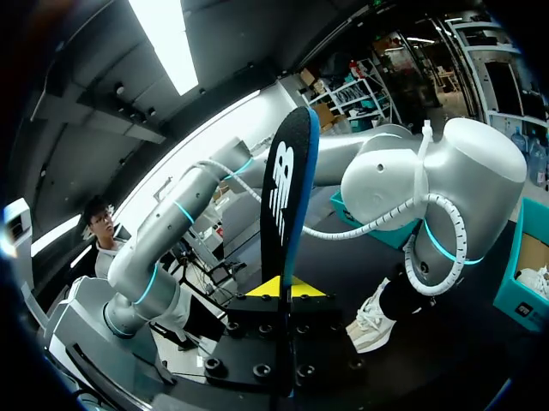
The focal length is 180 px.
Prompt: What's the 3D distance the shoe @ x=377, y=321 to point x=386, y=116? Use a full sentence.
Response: From the shoe @ x=377, y=321 to point x=386, y=116 it is 144.4 inches.

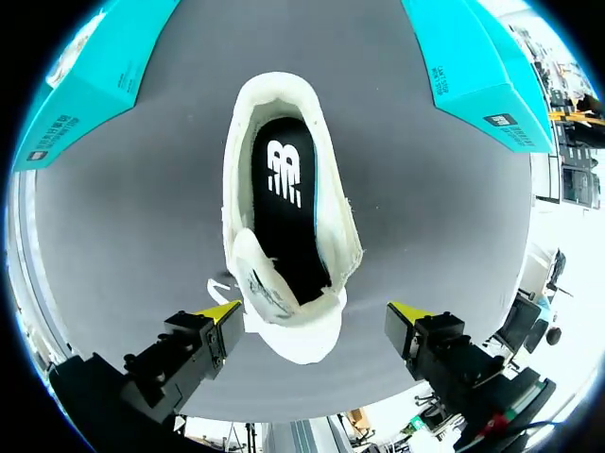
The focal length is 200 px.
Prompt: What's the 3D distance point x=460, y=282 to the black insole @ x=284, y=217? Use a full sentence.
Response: From point x=460, y=282 to the black insole @ x=284, y=217 it is 14.2 inches.

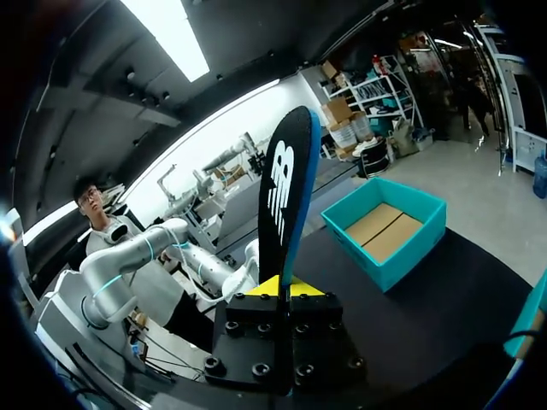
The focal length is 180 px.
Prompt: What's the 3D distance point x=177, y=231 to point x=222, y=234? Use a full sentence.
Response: From point x=177, y=231 to point x=222, y=234 it is 38.0 inches.

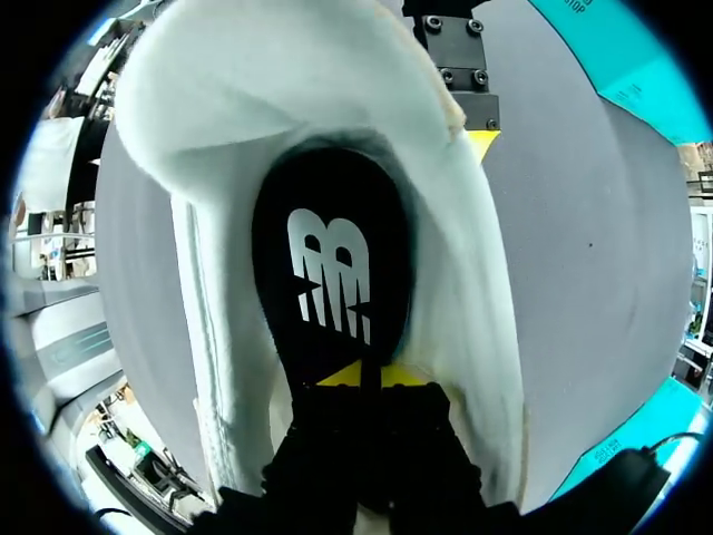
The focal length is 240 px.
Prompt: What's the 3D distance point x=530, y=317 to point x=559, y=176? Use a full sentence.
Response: From point x=530, y=317 to point x=559, y=176 it is 3.7 inches.

